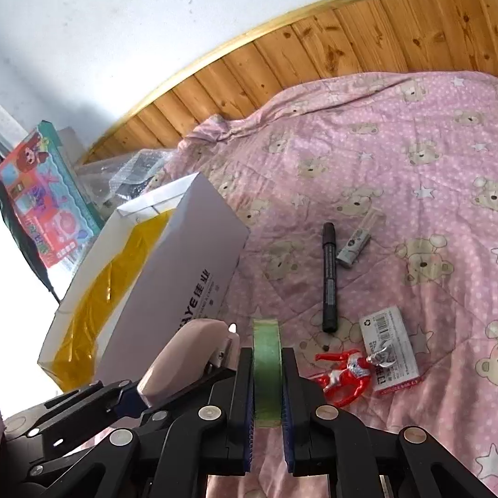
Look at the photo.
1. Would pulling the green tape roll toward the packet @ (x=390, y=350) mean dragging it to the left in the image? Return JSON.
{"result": "no"}
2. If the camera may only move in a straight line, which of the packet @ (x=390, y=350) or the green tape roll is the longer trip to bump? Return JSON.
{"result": "the packet"}
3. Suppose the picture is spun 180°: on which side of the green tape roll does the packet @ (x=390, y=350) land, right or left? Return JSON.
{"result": "left"}
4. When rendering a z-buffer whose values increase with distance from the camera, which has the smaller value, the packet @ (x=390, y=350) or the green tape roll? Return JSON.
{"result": "the green tape roll"}
